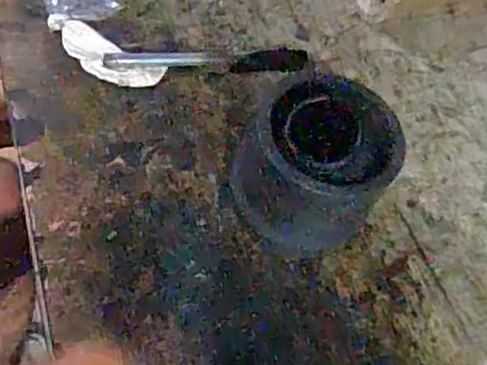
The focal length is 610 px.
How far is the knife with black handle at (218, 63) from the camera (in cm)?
55.9
